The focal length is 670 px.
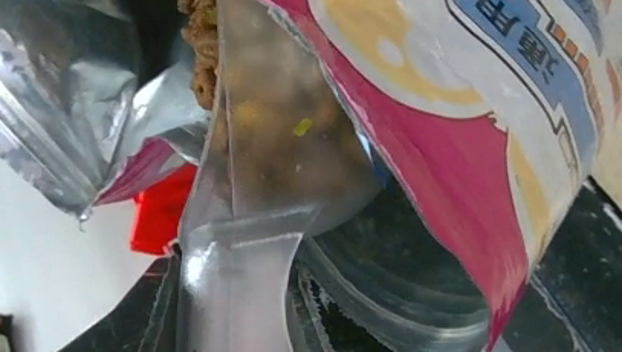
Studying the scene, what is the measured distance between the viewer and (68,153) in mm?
205

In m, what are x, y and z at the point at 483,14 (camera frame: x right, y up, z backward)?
(0.036, 0.034, -0.146)

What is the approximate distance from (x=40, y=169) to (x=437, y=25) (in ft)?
0.436

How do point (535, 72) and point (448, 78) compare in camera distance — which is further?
point (535, 72)

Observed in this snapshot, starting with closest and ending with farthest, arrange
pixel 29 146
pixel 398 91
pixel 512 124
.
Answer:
pixel 398 91
pixel 512 124
pixel 29 146

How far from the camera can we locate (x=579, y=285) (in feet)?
1.176

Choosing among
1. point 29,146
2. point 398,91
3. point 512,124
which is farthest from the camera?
point 29,146

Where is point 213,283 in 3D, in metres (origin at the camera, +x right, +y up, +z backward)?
(-0.018, -0.020, -0.120)

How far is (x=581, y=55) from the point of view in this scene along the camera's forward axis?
17.0 cm

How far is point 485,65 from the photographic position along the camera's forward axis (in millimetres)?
142

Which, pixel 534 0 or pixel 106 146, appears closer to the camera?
pixel 534 0

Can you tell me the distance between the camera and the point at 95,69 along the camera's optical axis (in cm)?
21.3

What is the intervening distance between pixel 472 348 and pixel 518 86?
57mm

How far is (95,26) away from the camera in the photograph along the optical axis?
0.218 metres

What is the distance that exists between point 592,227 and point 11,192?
2931 mm

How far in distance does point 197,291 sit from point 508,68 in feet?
0.268

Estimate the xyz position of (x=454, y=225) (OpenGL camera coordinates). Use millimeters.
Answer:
(25, -9, -122)

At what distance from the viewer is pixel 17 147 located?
199mm

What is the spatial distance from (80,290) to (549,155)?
2780 millimetres

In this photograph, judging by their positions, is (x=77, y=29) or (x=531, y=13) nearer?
(x=531, y=13)

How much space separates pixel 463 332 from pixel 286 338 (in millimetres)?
47

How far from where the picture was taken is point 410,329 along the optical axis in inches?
5.78

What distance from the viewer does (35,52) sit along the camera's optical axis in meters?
0.202
